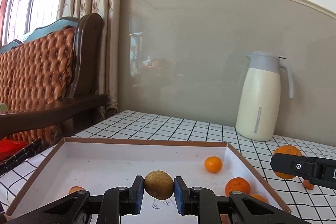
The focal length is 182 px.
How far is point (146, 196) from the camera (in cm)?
25.5
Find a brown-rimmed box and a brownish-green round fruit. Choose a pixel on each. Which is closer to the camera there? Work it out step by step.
Brown-rimmed box: at (144, 142), depth ≈ 34.0 cm
Brownish-green round fruit: at (159, 184), depth ≈ 13.7 cm
Compare the depths: 13.7 < 34.0
Closer: brownish-green round fruit
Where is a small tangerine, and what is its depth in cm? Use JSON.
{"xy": [213, 163], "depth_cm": 31.9}
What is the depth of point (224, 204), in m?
0.089
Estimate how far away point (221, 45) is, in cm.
56.3
